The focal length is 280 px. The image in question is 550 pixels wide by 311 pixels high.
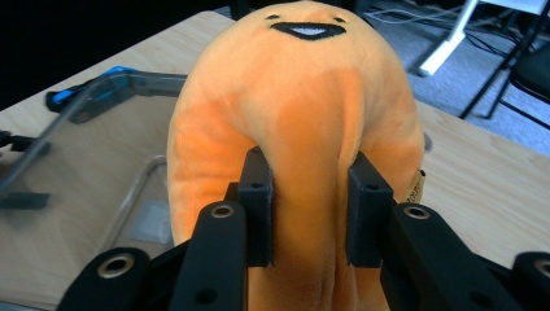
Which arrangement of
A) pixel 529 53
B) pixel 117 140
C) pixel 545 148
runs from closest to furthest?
pixel 117 140 < pixel 529 53 < pixel 545 148

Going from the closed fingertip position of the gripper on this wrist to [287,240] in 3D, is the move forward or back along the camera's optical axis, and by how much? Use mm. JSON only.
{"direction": "back", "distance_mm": 26}

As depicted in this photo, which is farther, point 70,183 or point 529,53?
point 529,53

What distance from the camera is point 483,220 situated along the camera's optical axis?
32.4 cm

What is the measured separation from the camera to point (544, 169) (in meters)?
0.365

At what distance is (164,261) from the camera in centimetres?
6.5

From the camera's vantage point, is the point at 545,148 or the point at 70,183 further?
the point at 545,148

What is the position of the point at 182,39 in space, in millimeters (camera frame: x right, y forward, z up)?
(-193, 589, 243)

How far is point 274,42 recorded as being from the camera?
0.295ft

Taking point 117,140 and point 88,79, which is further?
point 88,79

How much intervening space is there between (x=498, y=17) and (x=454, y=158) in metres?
1.974

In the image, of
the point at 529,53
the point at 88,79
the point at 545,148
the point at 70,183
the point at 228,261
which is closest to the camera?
the point at 228,261

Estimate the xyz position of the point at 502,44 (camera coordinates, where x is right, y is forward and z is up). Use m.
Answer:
(1.298, 1.592, 0.629)

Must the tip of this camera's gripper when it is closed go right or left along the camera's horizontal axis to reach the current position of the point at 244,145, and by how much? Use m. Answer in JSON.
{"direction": "left", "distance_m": 0.019}

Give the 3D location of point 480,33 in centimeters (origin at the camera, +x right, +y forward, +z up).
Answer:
(123.4, 167.5, 73.3)

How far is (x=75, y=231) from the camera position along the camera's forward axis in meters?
0.325

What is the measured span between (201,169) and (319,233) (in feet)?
0.159

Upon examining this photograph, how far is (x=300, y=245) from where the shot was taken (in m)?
0.086

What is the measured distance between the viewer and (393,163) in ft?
0.378

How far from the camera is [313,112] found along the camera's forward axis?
0.266 ft

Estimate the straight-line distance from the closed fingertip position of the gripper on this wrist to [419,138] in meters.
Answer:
0.056

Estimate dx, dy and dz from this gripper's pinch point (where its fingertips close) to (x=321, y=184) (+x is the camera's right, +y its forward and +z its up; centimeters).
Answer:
(0.5, -2.8, -0.2)

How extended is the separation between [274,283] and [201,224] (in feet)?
0.124

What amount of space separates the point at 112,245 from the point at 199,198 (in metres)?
0.279

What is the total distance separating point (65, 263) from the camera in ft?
1.001

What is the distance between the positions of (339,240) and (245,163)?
3.8 centimetres

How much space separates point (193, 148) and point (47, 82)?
1249 mm
